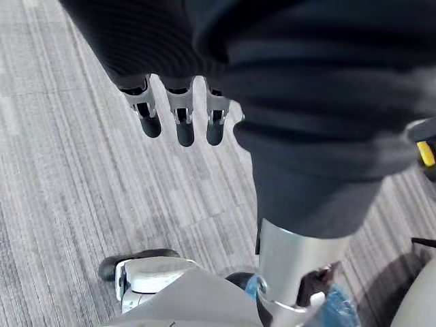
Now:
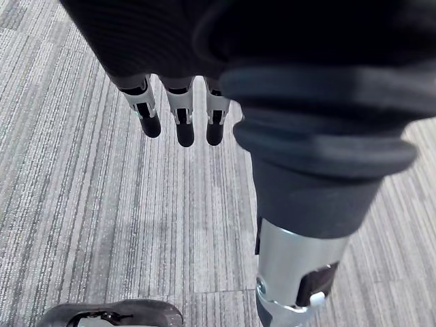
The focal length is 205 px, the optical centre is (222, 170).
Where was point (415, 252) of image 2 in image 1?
hidden
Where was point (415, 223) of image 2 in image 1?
hidden
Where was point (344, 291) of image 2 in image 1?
hidden
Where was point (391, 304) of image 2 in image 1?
hidden
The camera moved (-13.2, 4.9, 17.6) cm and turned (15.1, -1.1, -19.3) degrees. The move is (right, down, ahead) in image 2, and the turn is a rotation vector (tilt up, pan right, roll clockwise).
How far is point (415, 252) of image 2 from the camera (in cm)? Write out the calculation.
Same point in image 1: hidden, so can't triangulate
Depth by eye ≈ 60.2 cm
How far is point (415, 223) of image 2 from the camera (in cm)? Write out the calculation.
Same point in image 1: hidden, so can't triangulate
Depth by eye ≈ 66.5 cm
